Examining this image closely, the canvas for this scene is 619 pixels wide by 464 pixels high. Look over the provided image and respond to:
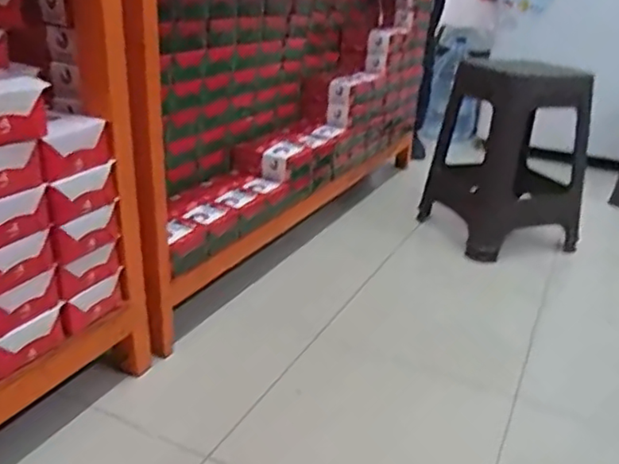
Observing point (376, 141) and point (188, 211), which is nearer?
point (188, 211)

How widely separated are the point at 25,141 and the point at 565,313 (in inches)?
47.85

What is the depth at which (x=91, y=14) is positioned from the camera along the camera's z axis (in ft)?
2.910

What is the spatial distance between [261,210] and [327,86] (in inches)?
25.94

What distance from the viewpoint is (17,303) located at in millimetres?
808

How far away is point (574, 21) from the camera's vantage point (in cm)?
241.9

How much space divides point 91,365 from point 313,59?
3.806 feet

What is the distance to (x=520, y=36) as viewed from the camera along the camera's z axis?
2498 mm

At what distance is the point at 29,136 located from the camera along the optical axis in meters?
0.759

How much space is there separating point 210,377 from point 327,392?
230mm

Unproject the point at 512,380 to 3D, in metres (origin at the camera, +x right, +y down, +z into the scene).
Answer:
(0.395, 0.291, 1.163)

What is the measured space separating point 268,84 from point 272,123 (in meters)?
0.107

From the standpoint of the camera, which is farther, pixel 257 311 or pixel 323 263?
pixel 323 263

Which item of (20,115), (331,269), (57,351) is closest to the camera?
(20,115)

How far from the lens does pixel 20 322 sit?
0.819 m

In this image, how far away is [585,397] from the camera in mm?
1148

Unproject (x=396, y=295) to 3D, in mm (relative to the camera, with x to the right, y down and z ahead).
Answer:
(212, 154, 1455)

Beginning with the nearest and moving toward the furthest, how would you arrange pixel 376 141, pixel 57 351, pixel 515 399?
pixel 57 351 → pixel 515 399 → pixel 376 141

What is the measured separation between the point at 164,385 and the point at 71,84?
56.7cm

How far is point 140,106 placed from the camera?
975mm

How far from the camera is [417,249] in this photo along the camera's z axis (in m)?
1.690

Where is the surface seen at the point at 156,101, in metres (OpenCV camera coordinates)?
(-0.262, -0.223, 1.016)

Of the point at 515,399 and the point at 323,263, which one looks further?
the point at 323,263
